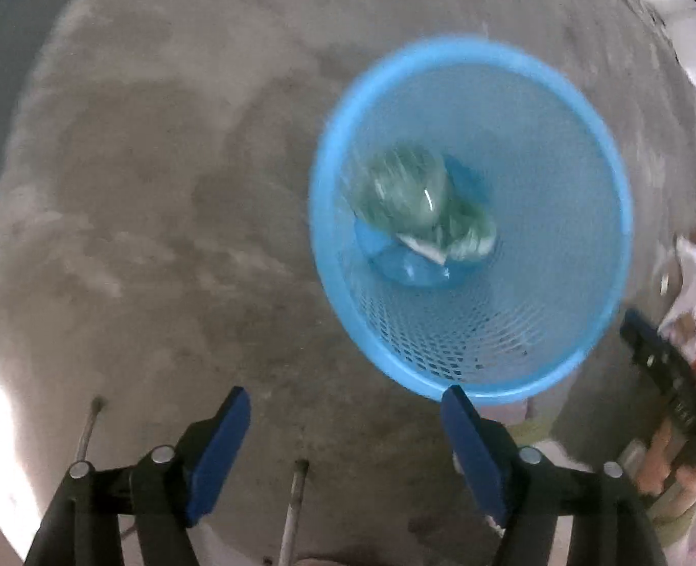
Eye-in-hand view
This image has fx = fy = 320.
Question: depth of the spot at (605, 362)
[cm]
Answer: 36.3 centimeters.

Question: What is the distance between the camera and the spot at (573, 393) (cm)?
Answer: 37.0 centimeters.

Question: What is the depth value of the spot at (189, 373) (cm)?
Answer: 35.9 centimeters.

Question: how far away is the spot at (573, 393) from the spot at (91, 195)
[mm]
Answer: 754 millimeters.

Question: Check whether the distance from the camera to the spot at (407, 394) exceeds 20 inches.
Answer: No.

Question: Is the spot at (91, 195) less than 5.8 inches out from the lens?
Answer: No.

